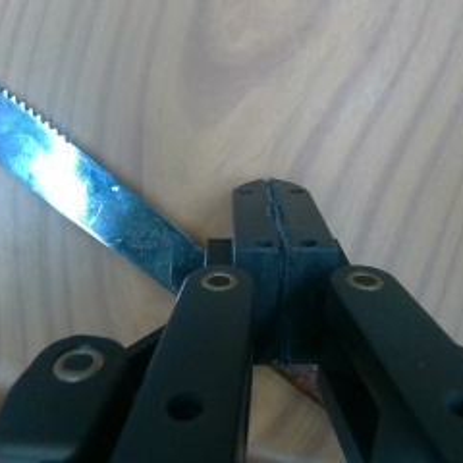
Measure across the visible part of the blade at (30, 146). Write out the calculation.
Real size ≈ 1.5 cm
Edges: (11, 171), (49, 124)
Apparent size = √((49 - 11)² + (171 - 124)²) = 60 px
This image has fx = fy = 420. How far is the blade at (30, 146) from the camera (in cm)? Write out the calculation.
Depth = focal length × real size / apparent size = 420 × 1.5 / 60 = 10.5 cm
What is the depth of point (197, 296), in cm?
7.1
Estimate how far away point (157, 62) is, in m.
0.103
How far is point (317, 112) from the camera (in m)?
0.107
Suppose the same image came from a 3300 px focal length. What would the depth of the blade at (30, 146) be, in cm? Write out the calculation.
Depth = focal length × real size / apparent size = 3300 × 1.5 / 60 = 82.5 cm
